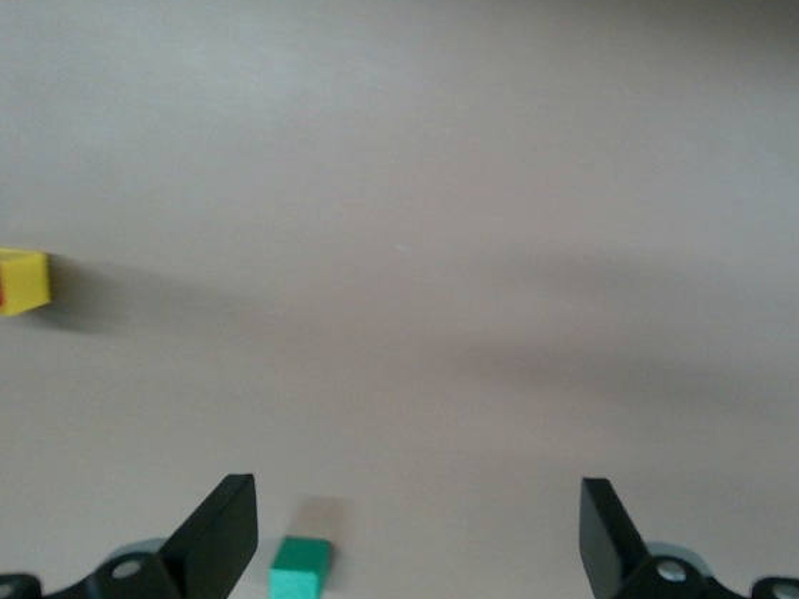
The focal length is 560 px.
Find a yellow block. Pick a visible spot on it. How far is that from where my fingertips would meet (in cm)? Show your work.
Where the fingertips would meet: pixel (424, 492), depth: about 16.4 cm
Yellow block: pixel (23, 268), depth: about 48.6 cm
Forward = object depth - fingertip depth = 48.6 - 16.4 = 32.2 cm
Right of the fingertips: about -37.8 cm
Down from the fingertips: about -8.0 cm
Straight-line distance = sqrt(forward^2 + right^2 + down^2) = sqrt(32.2^2 + (-37.8)^2 + (-8.0)^2) = 50.3 cm
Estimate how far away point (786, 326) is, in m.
0.538
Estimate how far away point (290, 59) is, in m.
0.474
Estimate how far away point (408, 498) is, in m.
0.581
